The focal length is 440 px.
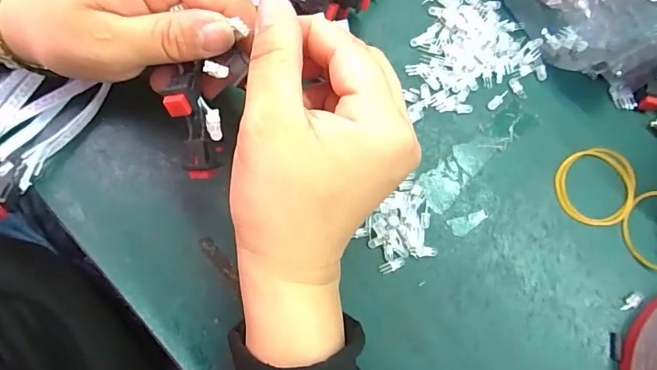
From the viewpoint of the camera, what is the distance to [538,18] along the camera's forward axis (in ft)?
0.932

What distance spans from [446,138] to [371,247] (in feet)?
0.266

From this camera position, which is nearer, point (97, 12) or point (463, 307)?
point (97, 12)

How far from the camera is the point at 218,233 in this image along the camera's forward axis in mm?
257

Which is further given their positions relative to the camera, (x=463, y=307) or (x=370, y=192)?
(x=463, y=307)

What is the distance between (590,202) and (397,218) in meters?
0.116

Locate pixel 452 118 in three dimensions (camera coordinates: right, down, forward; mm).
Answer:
(77, -41, 272)

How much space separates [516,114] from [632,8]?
104 millimetres

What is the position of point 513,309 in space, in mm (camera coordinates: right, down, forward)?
(106, 71, 251)

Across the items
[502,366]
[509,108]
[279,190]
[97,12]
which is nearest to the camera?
[279,190]

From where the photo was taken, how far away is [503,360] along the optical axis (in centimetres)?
24.7

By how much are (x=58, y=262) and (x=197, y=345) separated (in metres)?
0.167

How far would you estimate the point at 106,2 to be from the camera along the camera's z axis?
18.3 cm

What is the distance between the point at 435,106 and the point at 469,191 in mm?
56

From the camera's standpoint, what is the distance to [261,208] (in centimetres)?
16.7

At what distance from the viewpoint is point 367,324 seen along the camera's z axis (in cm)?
24.7

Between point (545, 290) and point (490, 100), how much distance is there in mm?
118

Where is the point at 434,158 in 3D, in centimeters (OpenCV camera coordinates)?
(6.4, -1.6, 26.6)

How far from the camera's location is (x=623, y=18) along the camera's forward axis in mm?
281

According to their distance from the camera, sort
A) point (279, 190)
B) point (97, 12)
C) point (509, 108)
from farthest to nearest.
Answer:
point (509, 108), point (97, 12), point (279, 190)

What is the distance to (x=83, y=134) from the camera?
0.270 metres

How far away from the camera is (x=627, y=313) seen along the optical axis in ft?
0.813
